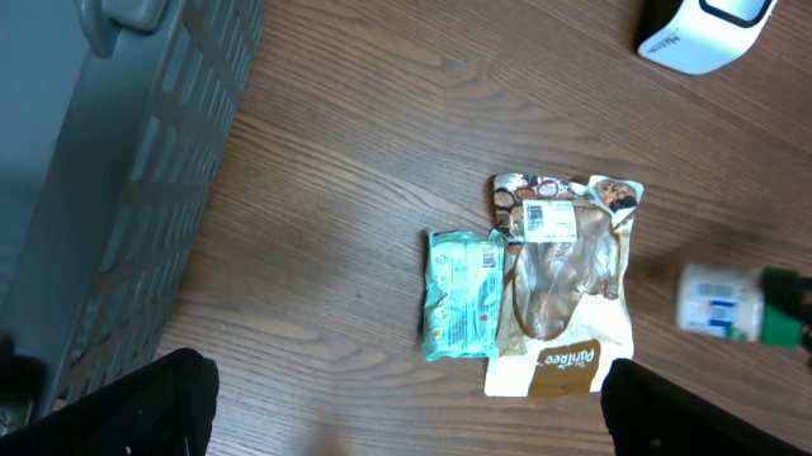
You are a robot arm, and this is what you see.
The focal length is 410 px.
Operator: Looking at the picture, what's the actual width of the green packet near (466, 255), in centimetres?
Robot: 6.9 centimetres.
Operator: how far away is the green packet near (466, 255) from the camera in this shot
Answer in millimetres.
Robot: 381 millimetres.
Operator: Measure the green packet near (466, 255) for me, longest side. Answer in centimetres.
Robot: 11.5 centimetres.
